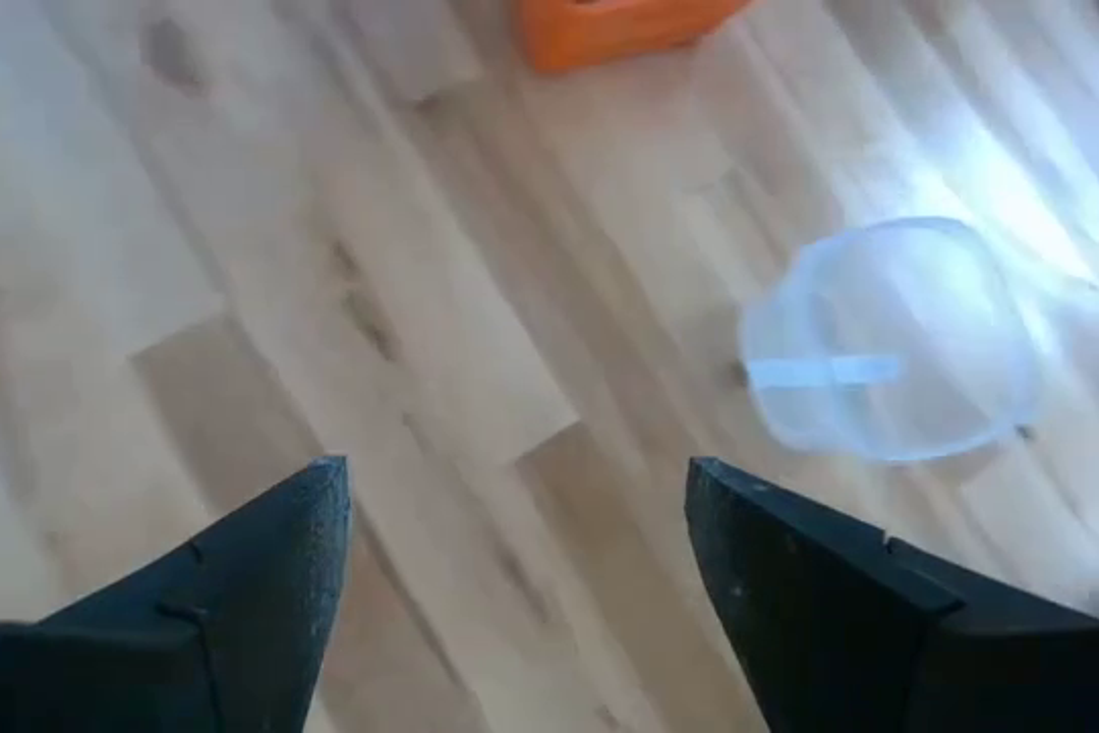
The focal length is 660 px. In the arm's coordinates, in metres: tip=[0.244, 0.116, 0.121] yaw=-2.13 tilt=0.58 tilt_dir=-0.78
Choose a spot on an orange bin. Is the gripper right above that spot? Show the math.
Orange bin: pixel (579, 31)
Where the gripper would land: (435, 494)
Offset right in the image ≈ 0.046 m
Offset up in the image ≈ 0.166 m
Image right, in the arm's axes = (cos(yaw), sin(yaw)) = (cos(-2.13), sin(-2.13)) = (-0.531, -0.848)
Image up, in the arm's axes = (-sin(yaw), cos(yaw)) = (0.848, -0.531)
Move = offset right × image right + offset up × image up = 0.046 × (-0.531, -0.848) + 0.166 × (0.848, -0.531) = (0.116, -0.127) m
New position = tip + move = (0.244, 0.116) + (0.116, -0.127) = (0.360, -0.011) m
Distance to move = √(0.116² + (-0.127)²) = 0.172 m
Lined up (within 0.02 m)? 0.172 ≥ 0.02, so no
